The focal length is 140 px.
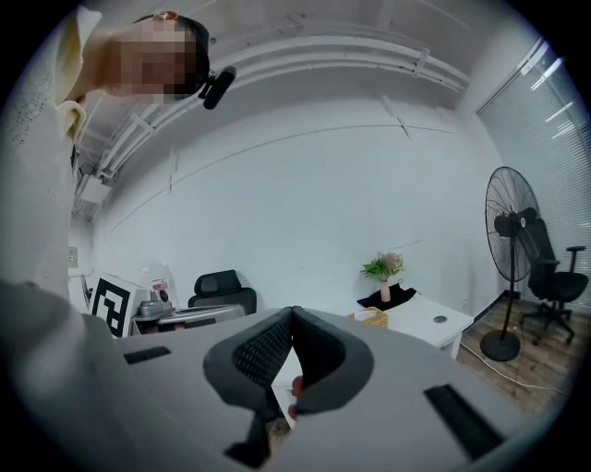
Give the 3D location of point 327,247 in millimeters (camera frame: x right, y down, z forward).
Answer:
(224, 58, 949)

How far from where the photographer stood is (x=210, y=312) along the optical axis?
0.129 m

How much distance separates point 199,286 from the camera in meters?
0.872

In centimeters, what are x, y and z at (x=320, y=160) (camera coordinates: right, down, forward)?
(20.7, -62.8, 101.8)

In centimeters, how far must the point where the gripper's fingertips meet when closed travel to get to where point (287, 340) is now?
2.8

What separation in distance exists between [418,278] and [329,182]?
1016 millimetres

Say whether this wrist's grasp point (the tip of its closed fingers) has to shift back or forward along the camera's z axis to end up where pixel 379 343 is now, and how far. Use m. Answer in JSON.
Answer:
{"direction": "back", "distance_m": 0.053}

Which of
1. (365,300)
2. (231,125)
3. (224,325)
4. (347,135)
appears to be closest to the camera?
(224,325)

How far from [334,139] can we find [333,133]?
0.264 ft

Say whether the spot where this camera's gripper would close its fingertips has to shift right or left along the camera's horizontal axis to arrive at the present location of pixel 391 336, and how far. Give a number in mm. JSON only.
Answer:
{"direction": "right", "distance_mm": 59}

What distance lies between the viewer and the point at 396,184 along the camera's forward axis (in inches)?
36.63

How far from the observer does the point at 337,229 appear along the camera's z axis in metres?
0.954

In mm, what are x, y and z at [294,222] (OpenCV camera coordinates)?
(-6, -119, 993)

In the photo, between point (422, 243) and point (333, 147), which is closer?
point (422, 243)

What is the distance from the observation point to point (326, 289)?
922 mm

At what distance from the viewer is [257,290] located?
976 mm

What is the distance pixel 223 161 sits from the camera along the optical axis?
3.689 feet

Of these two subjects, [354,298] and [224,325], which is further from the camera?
[354,298]

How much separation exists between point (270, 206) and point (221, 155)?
77.7cm

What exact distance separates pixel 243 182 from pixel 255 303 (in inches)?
37.55

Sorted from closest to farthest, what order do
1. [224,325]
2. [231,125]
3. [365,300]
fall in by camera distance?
[224,325]
[365,300]
[231,125]

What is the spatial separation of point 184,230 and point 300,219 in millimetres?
1086

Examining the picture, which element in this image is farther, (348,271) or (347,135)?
(347,135)

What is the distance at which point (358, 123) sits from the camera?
3.338 feet

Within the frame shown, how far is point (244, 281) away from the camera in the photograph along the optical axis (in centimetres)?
99.5

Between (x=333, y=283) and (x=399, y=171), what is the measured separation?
1.057 m

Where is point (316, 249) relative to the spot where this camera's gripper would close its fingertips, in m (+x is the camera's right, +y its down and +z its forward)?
(0.155, 0.018, 0.850)
